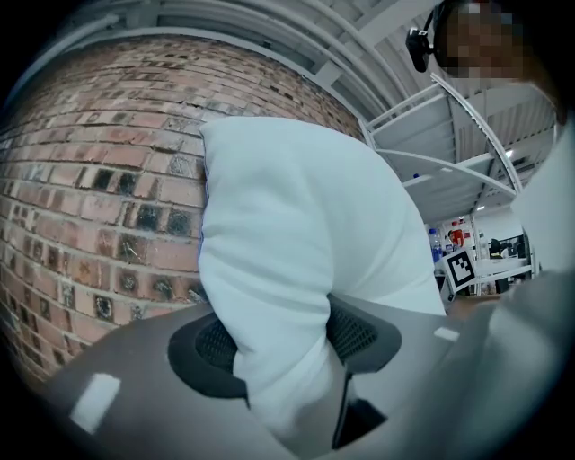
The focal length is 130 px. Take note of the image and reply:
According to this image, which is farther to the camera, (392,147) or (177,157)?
(392,147)

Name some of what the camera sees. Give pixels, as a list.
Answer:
- cushion [287, 233]

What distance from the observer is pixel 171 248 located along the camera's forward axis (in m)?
0.200

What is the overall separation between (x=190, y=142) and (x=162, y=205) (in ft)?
0.547

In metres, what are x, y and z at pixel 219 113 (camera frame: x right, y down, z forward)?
(-0.196, -0.336, 0.299)

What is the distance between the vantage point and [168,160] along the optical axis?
21.7 centimetres

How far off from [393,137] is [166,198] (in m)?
1.187

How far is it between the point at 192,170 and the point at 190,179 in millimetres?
23

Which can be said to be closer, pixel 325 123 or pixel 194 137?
pixel 194 137

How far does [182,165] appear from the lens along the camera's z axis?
0.768 ft

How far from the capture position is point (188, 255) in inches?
8.43

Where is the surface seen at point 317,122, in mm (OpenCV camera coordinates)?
(148, -516, 551)

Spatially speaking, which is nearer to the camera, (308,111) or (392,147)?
(308,111)

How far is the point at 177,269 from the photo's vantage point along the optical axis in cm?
19.9

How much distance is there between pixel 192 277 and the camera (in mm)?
210

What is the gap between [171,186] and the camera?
21.7 cm

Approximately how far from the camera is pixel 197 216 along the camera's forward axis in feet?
0.777

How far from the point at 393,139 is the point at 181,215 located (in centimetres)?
119.0
